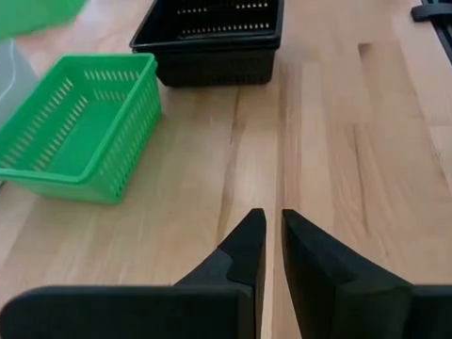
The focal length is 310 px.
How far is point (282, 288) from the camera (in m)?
0.228
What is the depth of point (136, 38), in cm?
32.7
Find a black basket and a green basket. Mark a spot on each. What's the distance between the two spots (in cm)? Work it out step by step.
Black basket: at (234, 52), depth ≈ 31.0 cm
Green basket: at (65, 149), depth ≈ 32.2 cm
Gap in the image plane ≈ 20.5 cm
Depth gap = 32.2 − 31.0 = 1.2 cm
Total distance = √(gap in the image plane² + depth gap²) = √(20.5² + 1.2²) = 20.5 cm
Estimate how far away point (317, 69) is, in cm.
36.2
